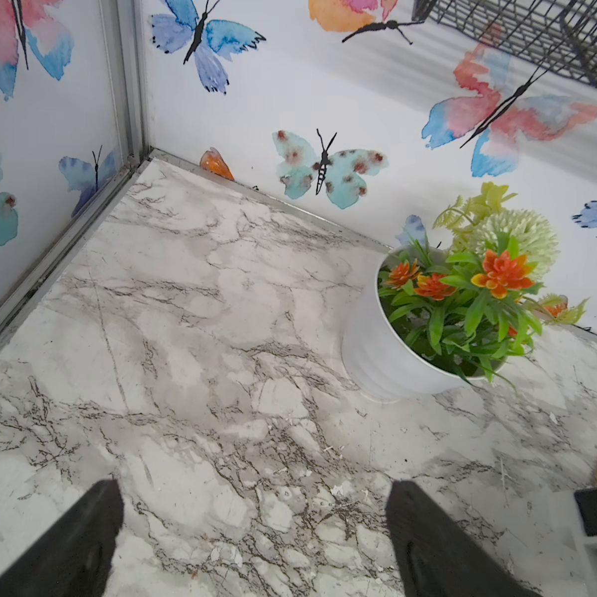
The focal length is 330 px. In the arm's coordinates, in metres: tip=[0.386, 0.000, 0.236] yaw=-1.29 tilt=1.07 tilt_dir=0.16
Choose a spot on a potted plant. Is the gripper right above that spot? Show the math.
Potted plant: pixel (444, 318)
Going straight down, the gripper lands at: (192, 525)
Error right in the picture ≈ 0.169 m
Error up in the picture ≈ 0.123 m
Picture right, in the arm's axes = (cos(yaw), sin(yaw)) = (cos(-1.29), sin(-1.29)) = (0.277, -0.961)
Picture up, in the arm's axes = (-sin(yaw), cos(yaw)) = (0.961, 0.277)
Move = error right × picture right + error up × picture up = 0.169 × (0.277, -0.961) + 0.123 × (0.961, 0.277) = (0.165, -0.128) m
Goal = tip + move = (0.386, 0.000) + (0.165, -0.128) = (0.551, -0.128) m
Length of the move = √(0.165² + (-0.128)²) = 0.209 m
Lined up (within 0.02 m)? 0.209 ≥ 0.02, so no
